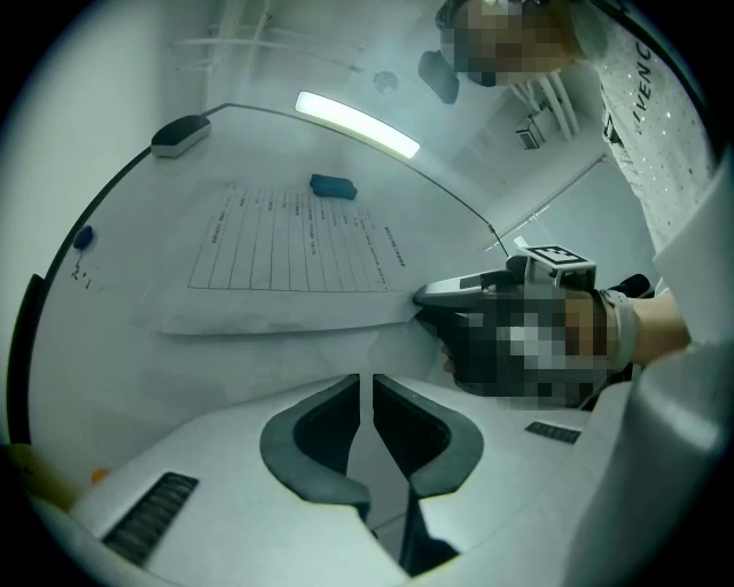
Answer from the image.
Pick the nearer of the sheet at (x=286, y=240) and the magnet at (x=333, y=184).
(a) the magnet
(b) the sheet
b
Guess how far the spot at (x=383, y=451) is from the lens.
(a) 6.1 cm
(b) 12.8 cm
b
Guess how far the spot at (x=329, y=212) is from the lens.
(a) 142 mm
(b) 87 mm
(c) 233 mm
c
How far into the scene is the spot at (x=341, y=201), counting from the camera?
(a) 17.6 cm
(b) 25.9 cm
b
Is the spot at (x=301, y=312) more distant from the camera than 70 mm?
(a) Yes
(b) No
a
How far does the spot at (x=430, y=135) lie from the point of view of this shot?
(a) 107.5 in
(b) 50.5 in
b
